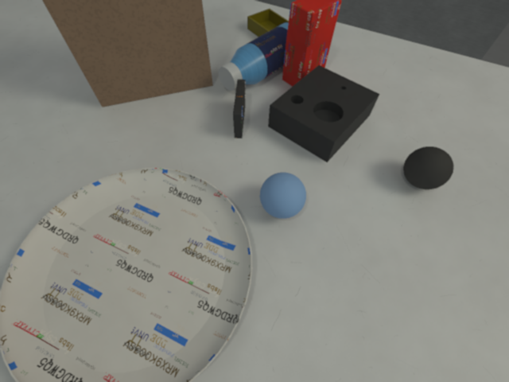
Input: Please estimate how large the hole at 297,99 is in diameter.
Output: 0.6 inches
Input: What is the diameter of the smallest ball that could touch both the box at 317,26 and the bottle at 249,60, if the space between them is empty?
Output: 0.2 inches
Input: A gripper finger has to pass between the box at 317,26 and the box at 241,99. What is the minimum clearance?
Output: 2.8 inches
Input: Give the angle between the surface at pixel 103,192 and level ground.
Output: 27°
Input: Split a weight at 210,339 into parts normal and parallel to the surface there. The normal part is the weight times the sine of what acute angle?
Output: 66°
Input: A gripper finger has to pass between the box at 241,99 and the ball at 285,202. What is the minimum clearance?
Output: 3.0 inches
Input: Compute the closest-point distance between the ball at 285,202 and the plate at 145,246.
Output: 0.9 inches
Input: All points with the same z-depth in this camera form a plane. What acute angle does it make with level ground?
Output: 33°
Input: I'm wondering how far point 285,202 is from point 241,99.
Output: 5.3 inches
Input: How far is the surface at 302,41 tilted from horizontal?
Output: 90°
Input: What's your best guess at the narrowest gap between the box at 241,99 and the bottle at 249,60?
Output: 0.3 inches
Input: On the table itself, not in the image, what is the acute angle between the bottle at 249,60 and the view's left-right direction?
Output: 46°
